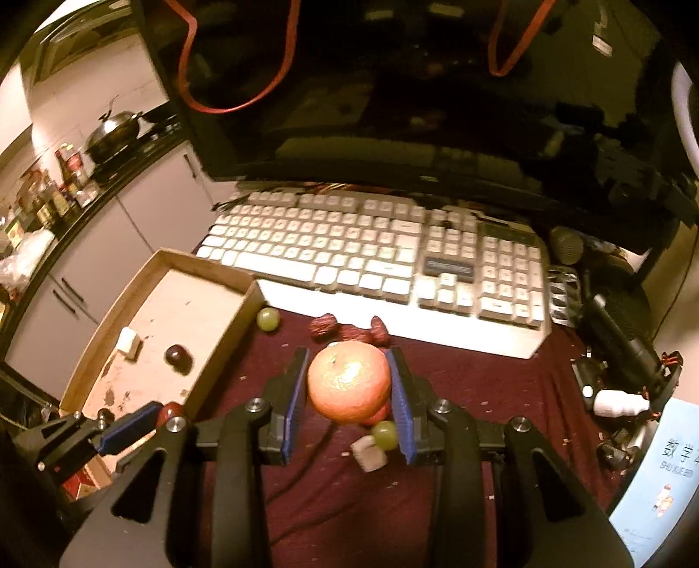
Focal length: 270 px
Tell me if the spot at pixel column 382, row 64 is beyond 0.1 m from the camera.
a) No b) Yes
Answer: b
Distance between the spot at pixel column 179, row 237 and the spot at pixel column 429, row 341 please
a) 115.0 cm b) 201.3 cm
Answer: a
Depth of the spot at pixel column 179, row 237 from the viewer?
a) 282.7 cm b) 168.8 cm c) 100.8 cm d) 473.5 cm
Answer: c
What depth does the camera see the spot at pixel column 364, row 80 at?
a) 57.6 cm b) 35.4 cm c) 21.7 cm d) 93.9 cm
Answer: c
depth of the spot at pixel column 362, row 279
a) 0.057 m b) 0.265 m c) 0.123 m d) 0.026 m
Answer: b
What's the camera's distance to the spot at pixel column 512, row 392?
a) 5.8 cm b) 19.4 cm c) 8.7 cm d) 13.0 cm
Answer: b
